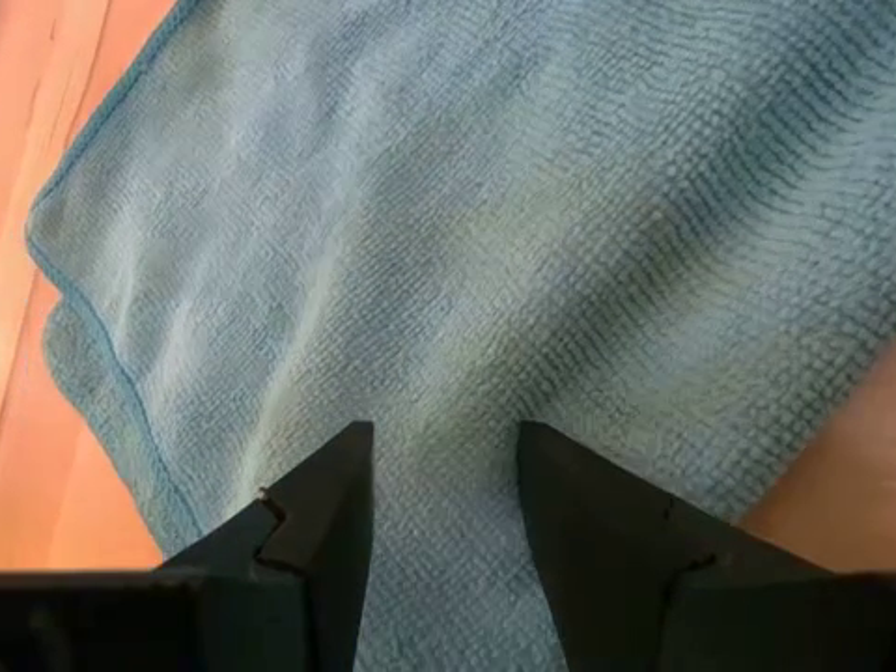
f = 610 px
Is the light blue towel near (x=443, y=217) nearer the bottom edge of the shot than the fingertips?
no

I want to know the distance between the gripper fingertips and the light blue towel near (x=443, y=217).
around 4.8 centimetres

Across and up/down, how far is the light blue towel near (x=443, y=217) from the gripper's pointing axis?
0.1 centimetres right, 3.6 centimetres up

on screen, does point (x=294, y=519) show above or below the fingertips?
below

